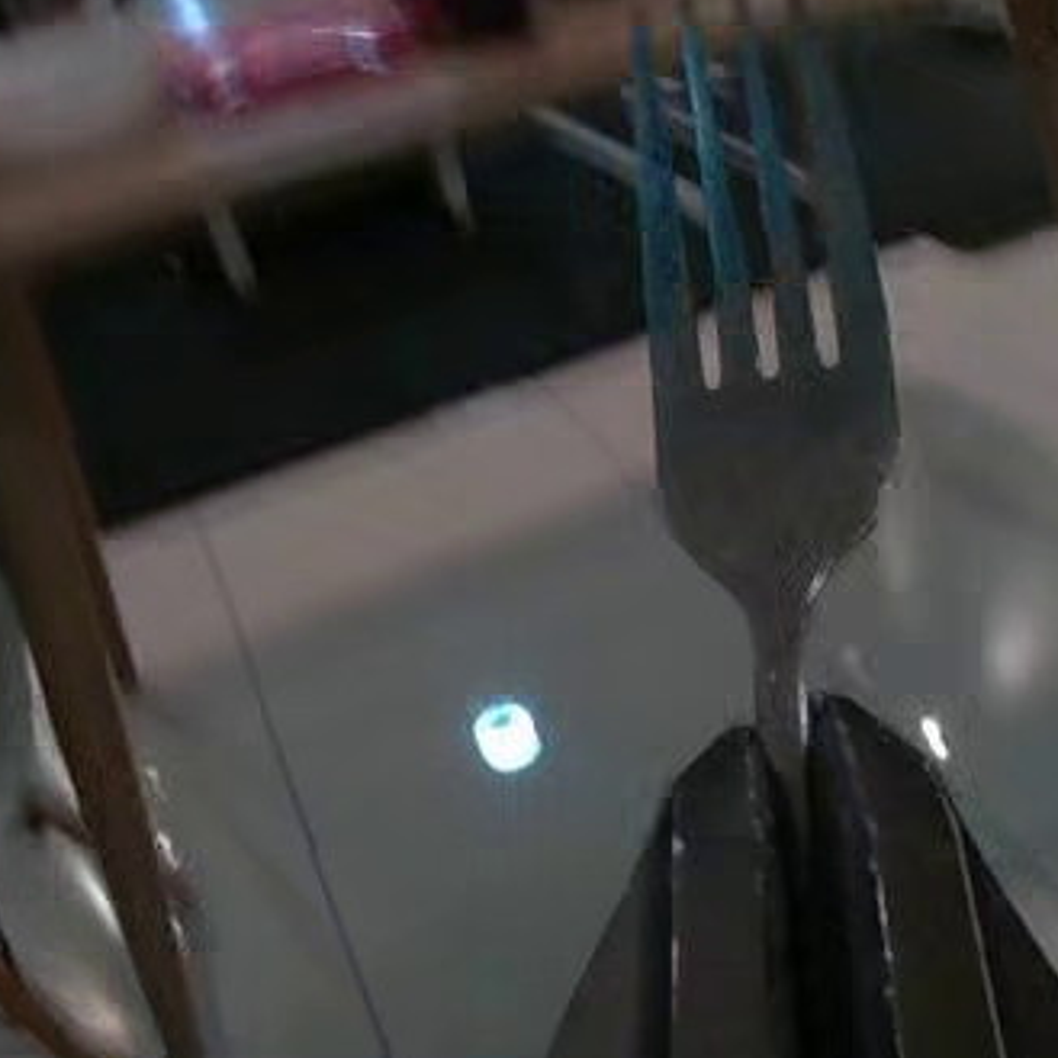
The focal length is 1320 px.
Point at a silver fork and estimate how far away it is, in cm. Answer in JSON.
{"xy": [776, 461], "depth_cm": 12.4}
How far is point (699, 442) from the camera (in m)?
0.129
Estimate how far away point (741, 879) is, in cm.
8.1
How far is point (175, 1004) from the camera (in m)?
0.955
